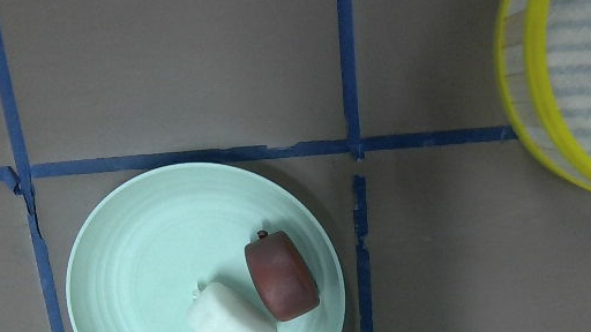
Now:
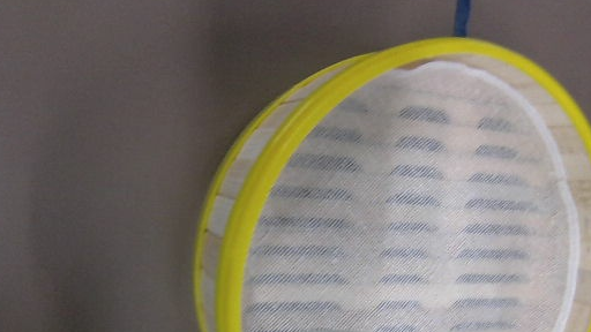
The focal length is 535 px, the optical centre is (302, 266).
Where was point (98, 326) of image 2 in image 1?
[432, 100]
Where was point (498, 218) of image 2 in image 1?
out of view
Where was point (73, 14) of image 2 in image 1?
out of view
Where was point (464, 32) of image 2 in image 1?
out of view
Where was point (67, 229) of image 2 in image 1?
[411, 31]
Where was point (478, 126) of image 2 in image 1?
out of view
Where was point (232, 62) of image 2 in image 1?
out of view
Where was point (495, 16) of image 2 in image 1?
out of view
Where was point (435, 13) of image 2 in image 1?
out of view
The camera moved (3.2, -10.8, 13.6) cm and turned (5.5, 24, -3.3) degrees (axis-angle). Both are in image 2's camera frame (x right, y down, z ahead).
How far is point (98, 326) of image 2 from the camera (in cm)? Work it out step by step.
In image 1: (432, 100)
Lens distortion: small
With the camera's turn undone = (432, 100) rotated by (-5.5, -24, 3.3) degrees = (212, 159)
Disparity in y = 159 - 326 = -167 px
Pixels from centre = 159 - 266 = -107 px
Depth = (focal length * move down - pixels from centre * move ahead) / disparity = (535 * (-10.8) - (-107) * 13.6) / (-167) = (-5778 - (-1455.2)) / (-167) = -4322.8 / (-167) = 25.9 cm
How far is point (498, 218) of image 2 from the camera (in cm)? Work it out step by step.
In image 1: out of view, so can't triangulate
Estimated depth ≈ 29.8 cm
